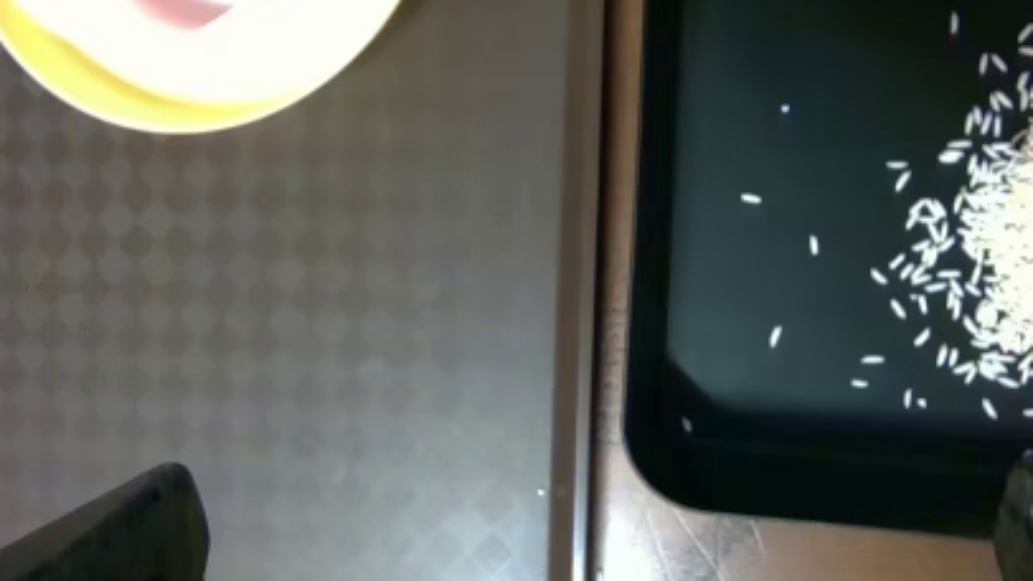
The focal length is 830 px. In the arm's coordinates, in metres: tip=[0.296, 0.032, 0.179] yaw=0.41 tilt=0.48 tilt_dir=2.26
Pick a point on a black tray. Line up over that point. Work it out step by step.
Black tray: at (798, 161)
Where the gripper would land: (664, 350)
Error right in the picture ≈ 0.044 m
Error up in the picture ≈ 0.064 m
Picture right, in the arm's axes = (cos(yaw), sin(yaw)) = (cos(0.41), sin(0.41)) = (0.917, 0.399)
Picture up, in the arm's axes = (-sin(yaw), cos(yaw)) = (-0.399, 0.917)
Move = error right × picture right + error up × picture up = 0.044 × (0.917, 0.399) + 0.064 × (-0.399, 0.917) = (0.015, 0.076) m
Target = tip + move = (0.296, 0.032) + (0.015, 0.076) = (0.311, 0.108) m
Length of the move = √(0.015² + 0.076²) = 0.077 m
Lined up already (within 0.02 m)? 0.077 ≥ 0.02, so no
